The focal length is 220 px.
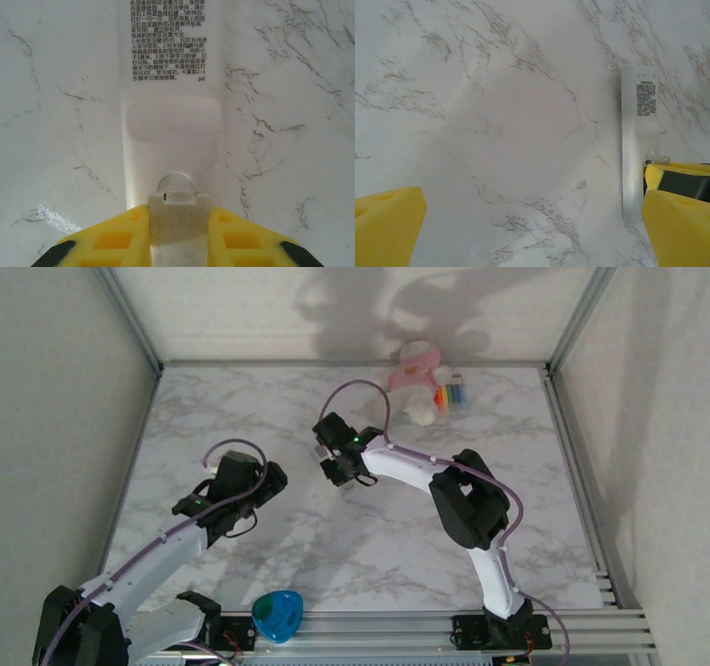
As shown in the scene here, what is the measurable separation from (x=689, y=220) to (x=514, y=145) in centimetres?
14.8

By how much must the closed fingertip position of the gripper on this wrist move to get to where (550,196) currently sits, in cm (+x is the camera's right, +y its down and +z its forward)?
(1.7, 3.3, 11.9)

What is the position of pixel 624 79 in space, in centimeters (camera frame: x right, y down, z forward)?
(10.3, -5.9, 24.0)

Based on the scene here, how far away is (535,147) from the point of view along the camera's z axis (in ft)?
0.685

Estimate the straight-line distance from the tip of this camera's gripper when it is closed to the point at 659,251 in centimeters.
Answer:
5.3

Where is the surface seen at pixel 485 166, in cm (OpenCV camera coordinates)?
(-4.0, 2.9, 18.7)

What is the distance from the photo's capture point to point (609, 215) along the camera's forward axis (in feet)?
0.813

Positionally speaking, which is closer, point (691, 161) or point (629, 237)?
point (629, 237)

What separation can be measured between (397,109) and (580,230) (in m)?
0.206

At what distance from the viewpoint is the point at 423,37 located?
6.66 inches

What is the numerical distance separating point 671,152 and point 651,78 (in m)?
0.127

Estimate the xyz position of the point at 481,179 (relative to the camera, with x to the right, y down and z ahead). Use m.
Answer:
(-0.043, 0.040, 0.185)

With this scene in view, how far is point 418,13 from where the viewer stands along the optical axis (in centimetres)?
16.8

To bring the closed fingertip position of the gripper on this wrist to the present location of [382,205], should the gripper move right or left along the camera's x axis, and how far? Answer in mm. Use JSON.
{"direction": "left", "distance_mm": 52}

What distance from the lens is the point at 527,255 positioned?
0.201m

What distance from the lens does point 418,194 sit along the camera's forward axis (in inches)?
3.59

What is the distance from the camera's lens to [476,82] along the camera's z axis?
18.6cm

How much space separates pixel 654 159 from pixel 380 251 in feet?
0.857

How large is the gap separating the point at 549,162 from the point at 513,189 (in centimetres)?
4.4

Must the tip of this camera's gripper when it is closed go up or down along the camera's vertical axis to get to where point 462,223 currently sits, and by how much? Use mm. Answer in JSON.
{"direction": "down", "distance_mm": 45}

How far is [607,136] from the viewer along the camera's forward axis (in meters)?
0.251

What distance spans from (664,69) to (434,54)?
11.66 inches

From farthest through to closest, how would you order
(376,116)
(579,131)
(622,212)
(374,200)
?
1. (622,212)
2. (579,131)
3. (376,116)
4. (374,200)

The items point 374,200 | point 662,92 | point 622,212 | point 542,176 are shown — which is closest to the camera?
point 374,200

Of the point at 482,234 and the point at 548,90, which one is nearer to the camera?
the point at 482,234

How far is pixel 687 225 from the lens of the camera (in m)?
0.069
